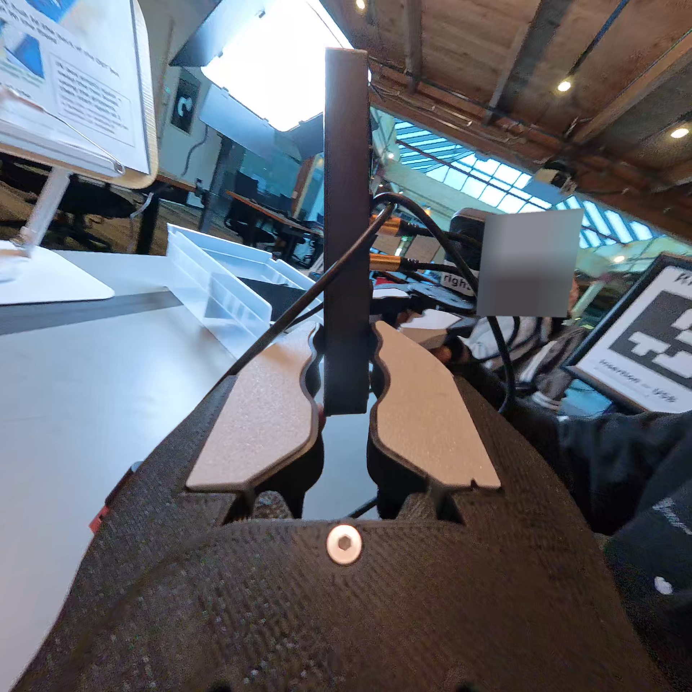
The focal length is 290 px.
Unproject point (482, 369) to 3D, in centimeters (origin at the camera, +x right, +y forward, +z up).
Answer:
(16.9, 36.1, -3.0)

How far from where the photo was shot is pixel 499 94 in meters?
3.628

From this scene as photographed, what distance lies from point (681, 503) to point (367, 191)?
39.8 cm

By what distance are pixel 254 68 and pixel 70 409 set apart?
0.660m

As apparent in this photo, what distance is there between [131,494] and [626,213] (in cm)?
615.7

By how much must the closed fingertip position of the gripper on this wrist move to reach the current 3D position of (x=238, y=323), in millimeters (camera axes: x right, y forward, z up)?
(-142, 240, 20)

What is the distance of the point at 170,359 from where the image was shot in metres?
0.340

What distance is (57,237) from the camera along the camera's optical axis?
6.180 ft

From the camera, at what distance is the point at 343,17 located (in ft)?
13.041

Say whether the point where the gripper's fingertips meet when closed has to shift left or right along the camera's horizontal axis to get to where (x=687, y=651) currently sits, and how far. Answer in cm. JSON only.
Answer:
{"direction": "right", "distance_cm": 23.8}

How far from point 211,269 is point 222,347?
0.356 feet

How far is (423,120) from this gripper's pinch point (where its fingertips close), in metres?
5.828

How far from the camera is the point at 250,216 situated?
3.489m

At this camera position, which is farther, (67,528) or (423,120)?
(423,120)

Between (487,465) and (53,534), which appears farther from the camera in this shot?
(53,534)

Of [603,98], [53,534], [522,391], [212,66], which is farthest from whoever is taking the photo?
[603,98]

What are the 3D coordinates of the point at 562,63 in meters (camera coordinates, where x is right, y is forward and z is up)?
(2.330, 3.126, 3.036)

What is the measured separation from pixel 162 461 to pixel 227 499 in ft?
0.065

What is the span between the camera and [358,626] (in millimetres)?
41

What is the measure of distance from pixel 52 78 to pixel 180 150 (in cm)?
595.0

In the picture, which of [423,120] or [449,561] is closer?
[449,561]

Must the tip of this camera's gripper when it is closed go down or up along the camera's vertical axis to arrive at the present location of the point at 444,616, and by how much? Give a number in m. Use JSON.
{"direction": "down", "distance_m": 0.048}

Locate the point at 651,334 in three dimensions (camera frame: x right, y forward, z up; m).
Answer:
(0.630, 0.599, 0.024)

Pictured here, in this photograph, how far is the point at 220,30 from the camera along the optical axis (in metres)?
0.461

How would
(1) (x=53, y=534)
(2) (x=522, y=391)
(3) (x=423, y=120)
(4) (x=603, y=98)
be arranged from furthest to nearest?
(3) (x=423, y=120) > (4) (x=603, y=98) > (2) (x=522, y=391) > (1) (x=53, y=534)

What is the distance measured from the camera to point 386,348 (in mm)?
107

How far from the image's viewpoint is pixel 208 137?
4.911m
